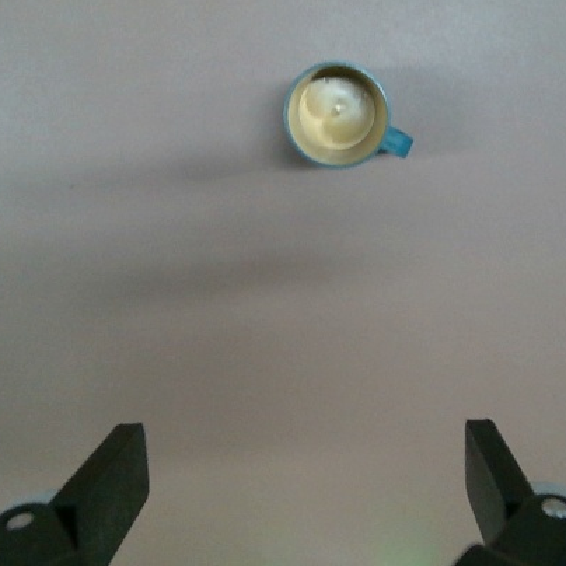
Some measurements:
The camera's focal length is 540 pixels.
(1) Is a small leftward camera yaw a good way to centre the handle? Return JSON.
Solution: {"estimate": "no"}
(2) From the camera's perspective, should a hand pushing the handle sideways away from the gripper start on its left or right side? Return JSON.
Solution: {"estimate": "left"}
